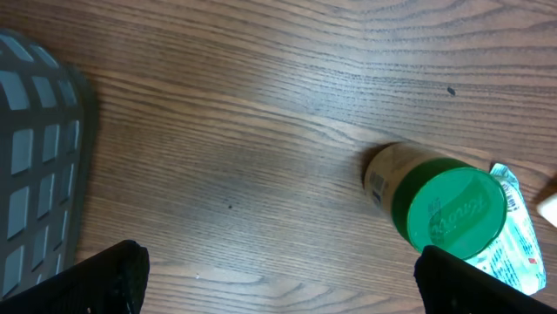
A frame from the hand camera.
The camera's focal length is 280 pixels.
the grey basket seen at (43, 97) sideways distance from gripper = Left by 0.130 m.
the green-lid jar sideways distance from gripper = Right by 0.100 m.
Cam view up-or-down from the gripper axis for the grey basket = Up.
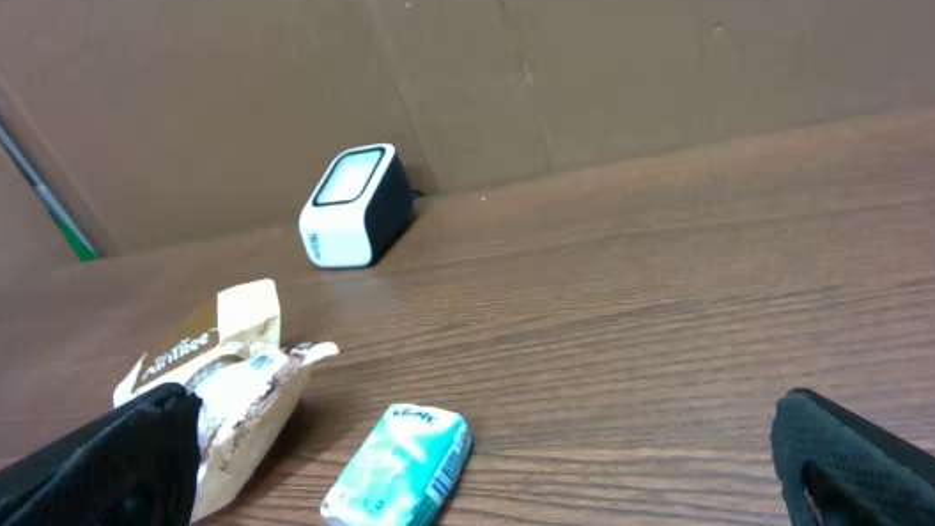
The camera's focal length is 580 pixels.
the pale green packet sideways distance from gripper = Left by 0.054 m.
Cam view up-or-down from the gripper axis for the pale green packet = Down.
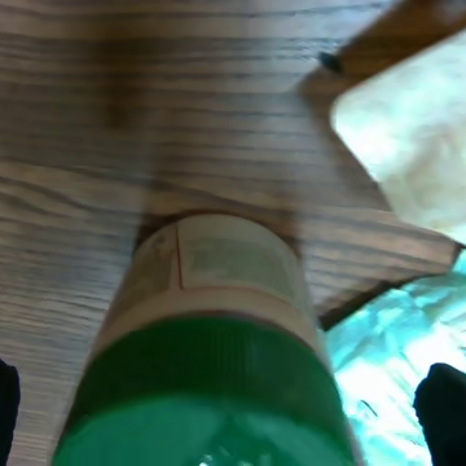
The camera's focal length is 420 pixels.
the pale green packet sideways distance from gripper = Right by 0.077 m.
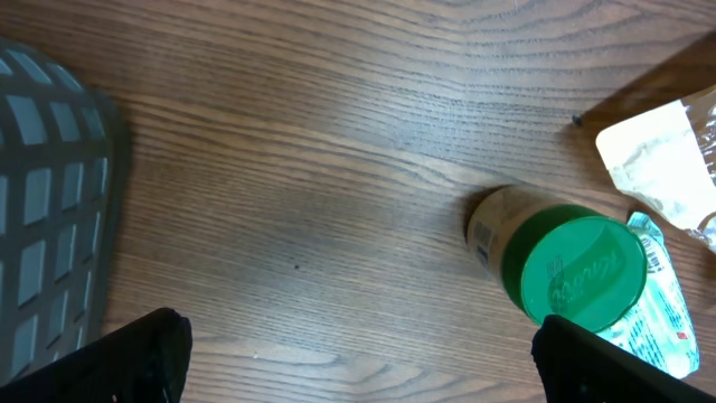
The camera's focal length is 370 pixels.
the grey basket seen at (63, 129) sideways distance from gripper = Left by 0.130 m.
